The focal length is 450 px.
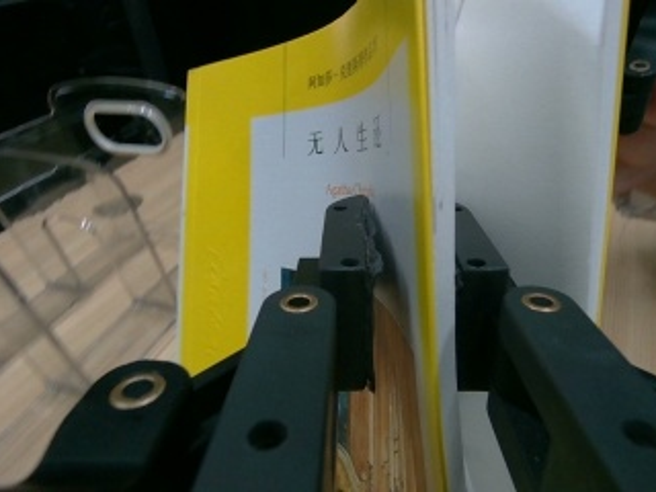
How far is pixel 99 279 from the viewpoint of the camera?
396 mm

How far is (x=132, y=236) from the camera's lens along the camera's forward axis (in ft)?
1.013

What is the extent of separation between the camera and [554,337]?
0.065 m

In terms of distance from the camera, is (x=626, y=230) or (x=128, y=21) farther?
(x=128, y=21)

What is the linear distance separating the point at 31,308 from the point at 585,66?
0.876ft

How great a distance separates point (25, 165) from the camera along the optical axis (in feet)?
1.043

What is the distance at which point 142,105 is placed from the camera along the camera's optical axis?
0.344 metres

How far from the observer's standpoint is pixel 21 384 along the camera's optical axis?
0.312 m

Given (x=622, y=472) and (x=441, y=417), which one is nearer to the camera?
(x=622, y=472)

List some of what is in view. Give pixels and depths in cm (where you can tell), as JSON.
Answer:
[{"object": "thick white page block", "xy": [534, 144], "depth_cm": 10.6}, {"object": "clear wall", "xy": [31, 255]}]

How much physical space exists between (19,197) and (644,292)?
1.470ft

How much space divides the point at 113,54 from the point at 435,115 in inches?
70.38

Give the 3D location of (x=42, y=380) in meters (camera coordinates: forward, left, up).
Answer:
(0.306, 0.186, -0.088)

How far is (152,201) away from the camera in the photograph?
50.0 cm

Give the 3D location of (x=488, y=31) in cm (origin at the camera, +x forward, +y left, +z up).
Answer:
(12.2, -4.6, 6.1)

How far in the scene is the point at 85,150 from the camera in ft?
1.299

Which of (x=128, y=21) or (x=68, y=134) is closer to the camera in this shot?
(x=68, y=134)

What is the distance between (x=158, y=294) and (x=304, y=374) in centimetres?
33.4
